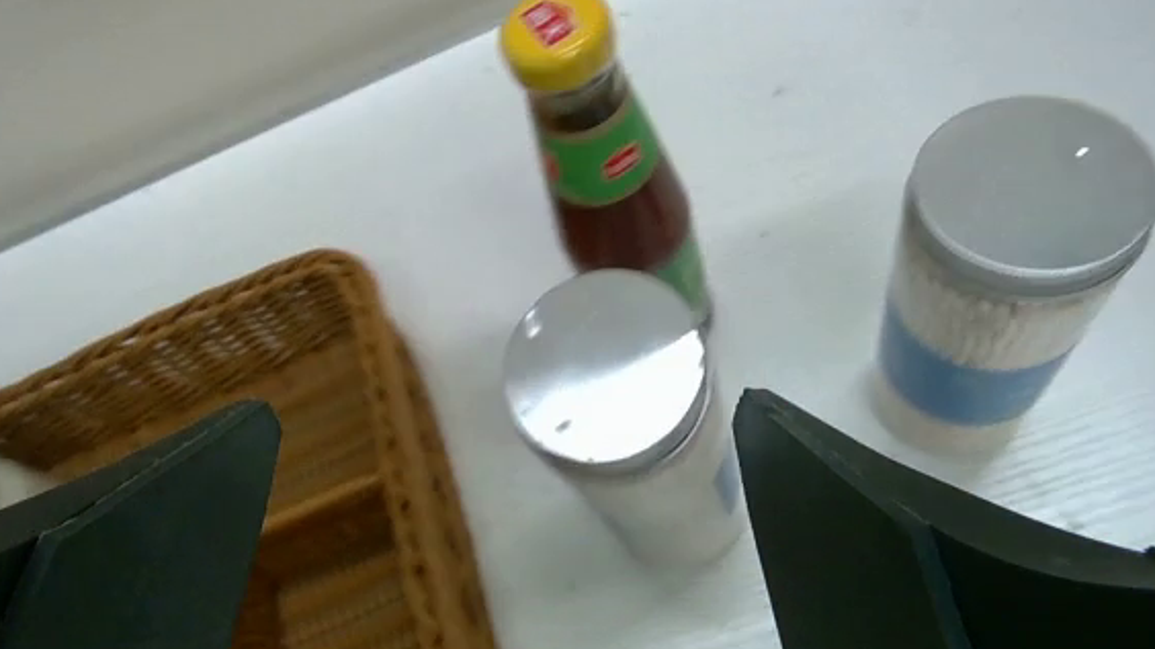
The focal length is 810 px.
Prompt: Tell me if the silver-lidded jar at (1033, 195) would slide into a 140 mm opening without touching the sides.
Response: yes

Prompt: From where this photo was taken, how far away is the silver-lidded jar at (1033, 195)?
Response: 206 mm

